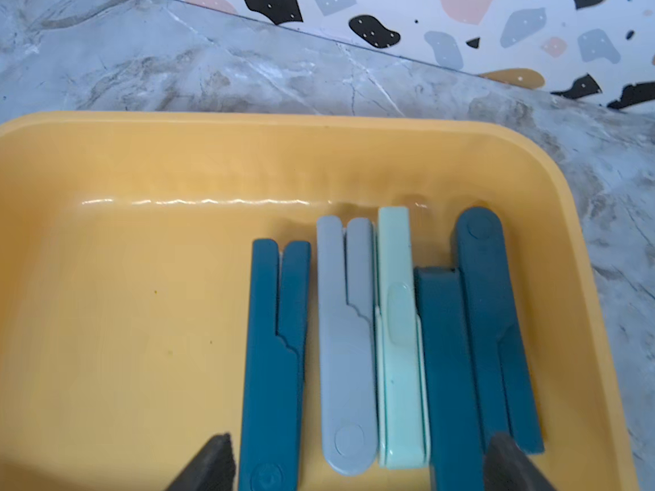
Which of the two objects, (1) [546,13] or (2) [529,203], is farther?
(1) [546,13]

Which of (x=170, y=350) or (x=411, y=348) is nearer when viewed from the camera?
(x=411, y=348)

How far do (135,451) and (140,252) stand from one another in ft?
0.39

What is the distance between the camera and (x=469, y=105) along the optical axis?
0.32m

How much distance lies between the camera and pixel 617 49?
285mm

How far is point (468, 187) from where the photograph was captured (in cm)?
25.9

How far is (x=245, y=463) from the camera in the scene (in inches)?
8.11

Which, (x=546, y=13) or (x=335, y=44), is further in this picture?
(x=335, y=44)

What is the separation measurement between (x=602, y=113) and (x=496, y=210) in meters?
0.15

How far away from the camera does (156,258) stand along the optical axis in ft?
0.91

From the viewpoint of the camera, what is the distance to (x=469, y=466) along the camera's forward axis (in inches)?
7.66

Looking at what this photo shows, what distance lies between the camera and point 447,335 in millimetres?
218

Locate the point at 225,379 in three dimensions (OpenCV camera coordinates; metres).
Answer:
(-0.063, 0.078, 0.248)

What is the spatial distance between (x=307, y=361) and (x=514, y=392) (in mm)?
123

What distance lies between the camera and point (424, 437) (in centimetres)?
20.3

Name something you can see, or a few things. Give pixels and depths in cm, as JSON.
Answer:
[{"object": "storage box", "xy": [235, 121], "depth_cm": 23.4}]

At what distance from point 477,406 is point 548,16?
0.28 metres

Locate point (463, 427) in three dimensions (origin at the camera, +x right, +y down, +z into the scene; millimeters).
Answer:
(74, 91, 201)
